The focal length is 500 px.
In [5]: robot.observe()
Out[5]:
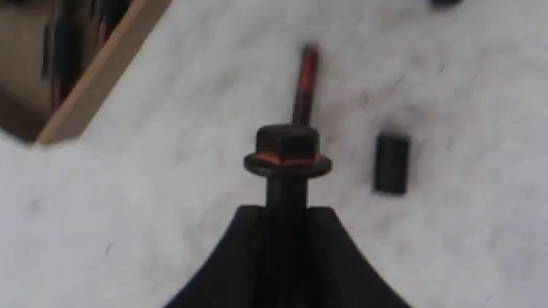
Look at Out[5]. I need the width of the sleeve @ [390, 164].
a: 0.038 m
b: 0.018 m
b
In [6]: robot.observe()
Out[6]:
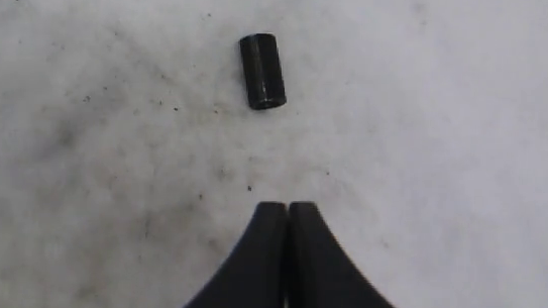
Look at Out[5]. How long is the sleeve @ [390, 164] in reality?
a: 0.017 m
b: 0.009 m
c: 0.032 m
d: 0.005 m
c
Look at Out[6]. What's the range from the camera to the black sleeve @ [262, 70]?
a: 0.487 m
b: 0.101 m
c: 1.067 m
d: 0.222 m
d
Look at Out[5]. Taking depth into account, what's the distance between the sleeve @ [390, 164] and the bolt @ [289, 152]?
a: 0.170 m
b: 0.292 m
a
